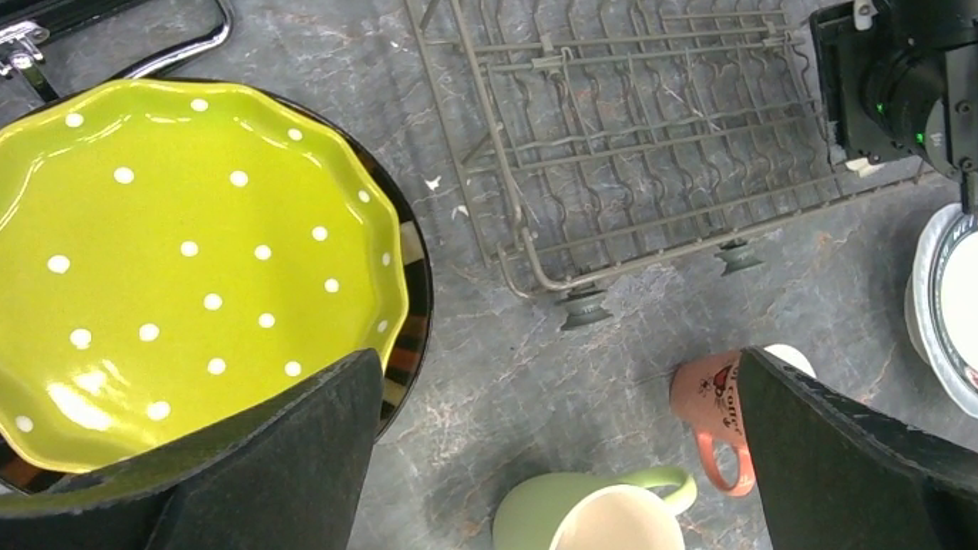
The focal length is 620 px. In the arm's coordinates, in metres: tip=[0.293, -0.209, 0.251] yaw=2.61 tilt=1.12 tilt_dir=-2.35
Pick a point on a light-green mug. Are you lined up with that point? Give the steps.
Light-green mug: pixel (585, 530)
Where the gripper would land, going straight down: (380, 385)
Offset right in the image ≈ 0.125 m
Offset up in the image ≈ -0.090 m
Image right, in the arm's axes = (cos(yaw), sin(yaw)) = (cos(2.61), sin(2.61)) = (-0.862, 0.507)
Image up, in the arm's axes = (-sin(yaw), cos(yaw)) = (-0.507, -0.862)
Move = offset right · image right + offset up · image up = 0.125 · (-0.862, 0.507) + (-0.090) · (-0.507, -0.862) = (-0.062, 0.141) m
Goal = tip + move = (0.293, -0.209) + (-0.062, 0.141) = (0.231, -0.068) m
Distance to move = √((-0.062)² + 0.141²) = 0.154 m
Lined up (within 0.02 m)? 0.154 ≥ 0.02, so no
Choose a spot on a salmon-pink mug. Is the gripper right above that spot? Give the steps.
Salmon-pink mug: pixel (706, 406)
Where the gripper would land, going straight down: (380, 385)
Offset right in the image ≈ 0.201 m
Offset up in the image ≈ -0.014 m
Image right, in the arm's axes = (cos(yaw), sin(yaw)) = (cos(2.61), sin(2.61)) = (-0.862, 0.507)
Image up, in the arm's axes = (-sin(yaw), cos(yaw)) = (-0.507, -0.862)
Move = offset right · image right + offset up · image up = 0.201 · (-0.862, 0.507) + (-0.014) · (-0.507, -0.862) = (-0.166, 0.114) m
Goal = tip + move = (0.293, -0.209) + (-0.166, 0.114) = (0.127, -0.095) m
Distance to move = √((-0.166)² + 0.114²) = 0.201 m
Lined up (within 0.02 m)? 0.201 ≥ 0.02, so no
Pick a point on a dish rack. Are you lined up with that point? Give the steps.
Dish rack: pixel (639, 146)
Where the gripper would land, going straight down: (380, 385)
Offset right in the image ≈ 0.178 m
Offset up in the image ≈ 0.177 m
Image right, in the arm's axes = (cos(yaw), sin(yaw)) = (cos(2.61), sin(2.61)) = (-0.862, 0.507)
Image up, in the arm's axes = (-sin(yaw), cos(yaw)) = (-0.507, -0.862)
Move = offset right · image right + offset up · image up = 0.178 · (-0.862, 0.507) + 0.177 · (-0.507, -0.862) = (-0.243, -0.062) m
Goal = tip + move = (0.293, -0.209) + (-0.243, -0.062) = (0.050, -0.271) m
Distance to move = √((-0.243)² + (-0.062)²) = 0.251 m
Lined up (within 0.02 m)? 0.251 ≥ 0.02, so no
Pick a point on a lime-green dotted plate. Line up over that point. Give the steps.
Lime-green dotted plate: pixel (178, 262)
Where the gripper would land, going straight down: (380, 385)
Offset right in the image ≈ -0.104 m
Offset up in the image ≈ 0.058 m
Image right, in the arm's axes = (cos(yaw), sin(yaw)) = (cos(2.61), sin(2.61)) = (-0.862, 0.507)
Image up, in the arm's axes = (-sin(yaw), cos(yaw)) = (-0.507, -0.862)
Move = offset right · image right + offset up · image up = -0.104 · (-0.862, 0.507) + 0.058 · (-0.507, -0.862) = (0.060, -0.103) m
Goal = tip + move = (0.293, -0.209) + (0.060, -0.103) = (0.353, -0.312) m
Distance to move = √(0.060² + (-0.103)²) = 0.119 m
Lined up before the move (within 0.02 m)? 0.119 ≥ 0.02, so no
